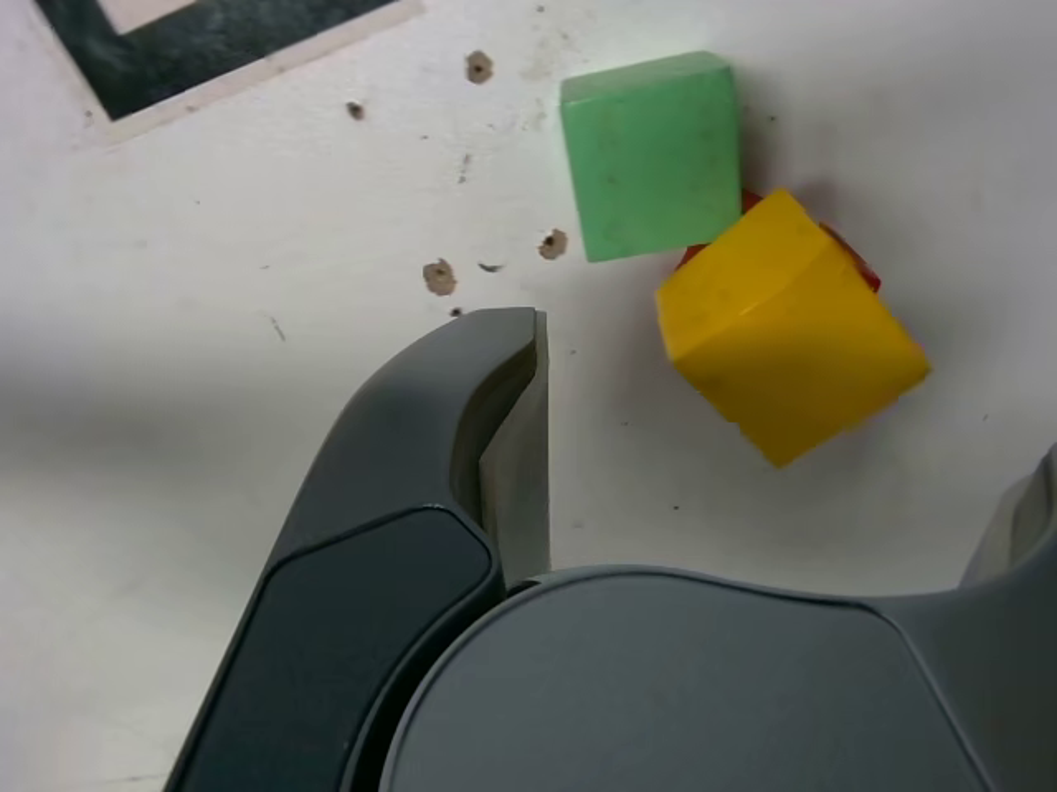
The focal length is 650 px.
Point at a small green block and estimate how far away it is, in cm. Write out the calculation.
Pixel: (651, 127)
Opposite edges: (572, 171), (736, 140)
Size in pixels = √((736 - 572)² + (171 - 140)²) = 167 px
Real size ≈ 4.0 cm
Distance from the camera = focal length × real size / size in pixels = 650 × 4.0 / 167 = 15.6 cm
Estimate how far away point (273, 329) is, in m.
0.231
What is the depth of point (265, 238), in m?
0.213
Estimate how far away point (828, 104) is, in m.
0.183
